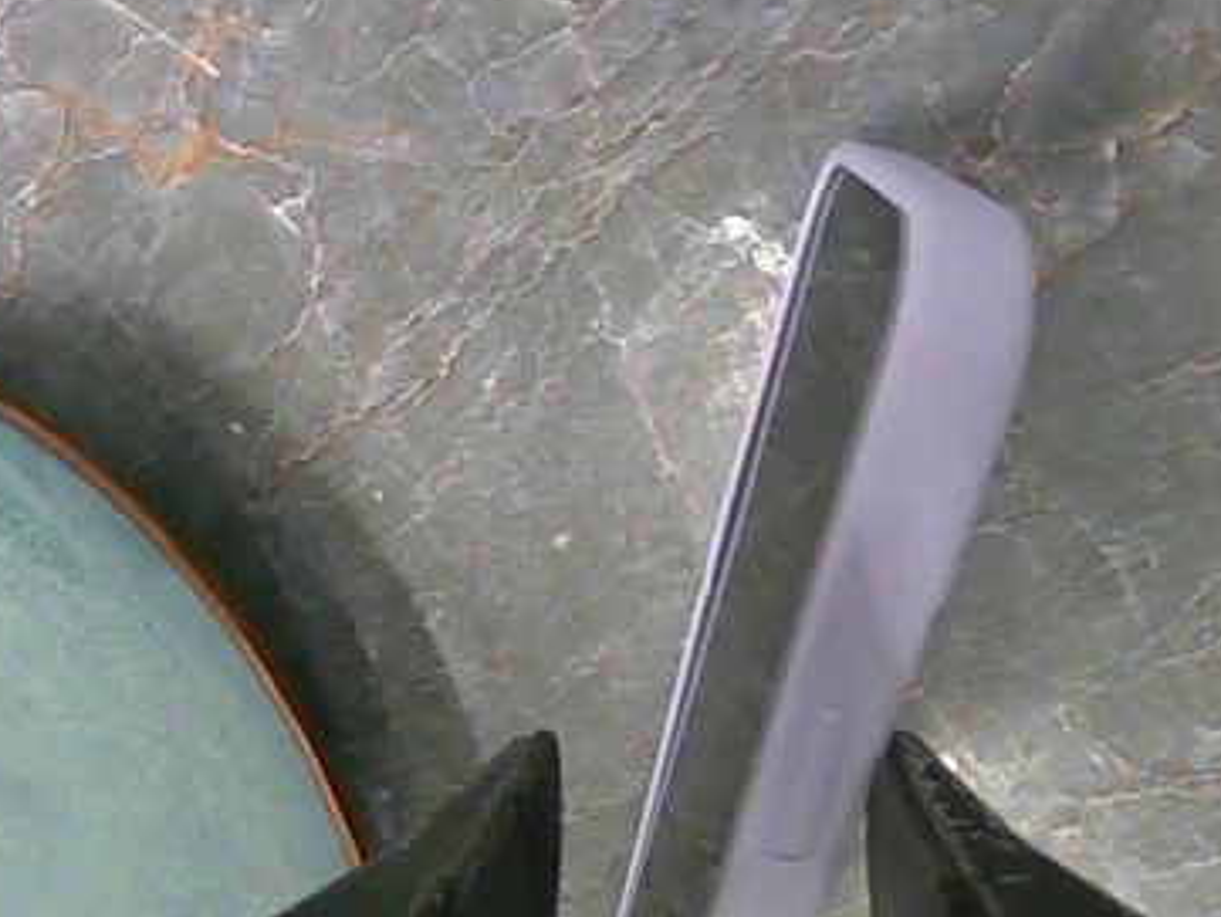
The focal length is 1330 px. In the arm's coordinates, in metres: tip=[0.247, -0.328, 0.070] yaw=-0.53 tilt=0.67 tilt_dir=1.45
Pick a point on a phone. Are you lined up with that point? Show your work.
Phone: pixel (810, 766)
Where the gripper would land if lowered vertically: (835, 623)
Error right in the picture ≈ 0.012 m
Error up in the picture ≈ 0.002 m
Picture right, in the arm's axes = (cos(yaw), sin(yaw)) = (cos(-0.53), sin(-0.53)) = (0.863, -0.506)
Picture up, in the arm's axes = (-sin(yaw), cos(yaw)) = (0.506, 0.863)
Move = error right × picture right + error up × picture up = 0.012 × (0.863, -0.506) + 0.002 × (0.506, 0.863) = (0.011, -0.004) m
Target = tip + move = (0.247, -0.328) + (0.011, -0.004) = (0.258, -0.332) m
Length of the move = √(0.011² + (-0.004)²) = 0.012 m
Lined up (within 0.02 m)? 0.012 < 0.02, so yes
